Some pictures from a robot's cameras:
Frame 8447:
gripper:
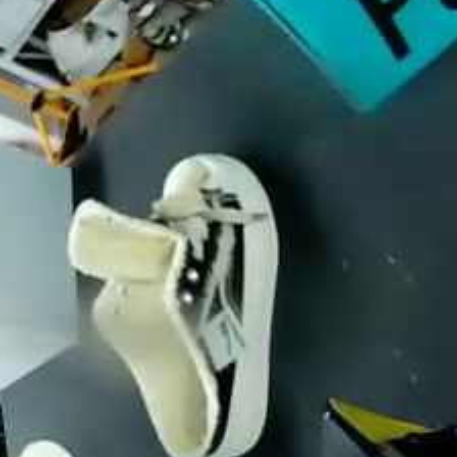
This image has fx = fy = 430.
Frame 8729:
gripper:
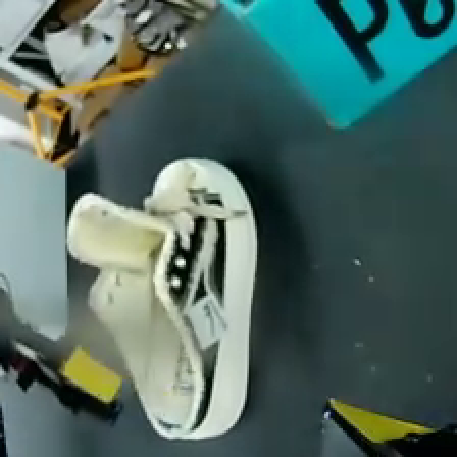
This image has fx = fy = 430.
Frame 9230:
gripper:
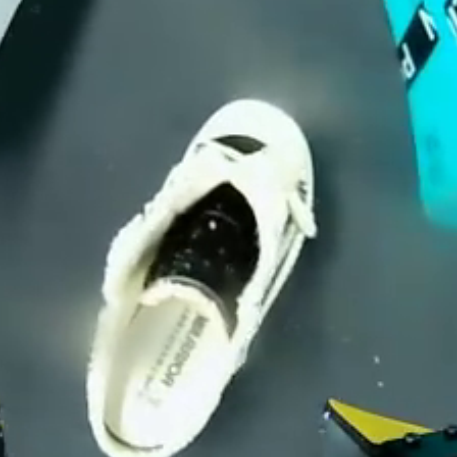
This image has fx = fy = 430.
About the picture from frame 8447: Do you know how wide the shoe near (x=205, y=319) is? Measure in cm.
13.8 cm
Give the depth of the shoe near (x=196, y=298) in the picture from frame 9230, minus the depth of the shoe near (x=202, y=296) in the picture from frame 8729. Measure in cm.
-12.1 cm
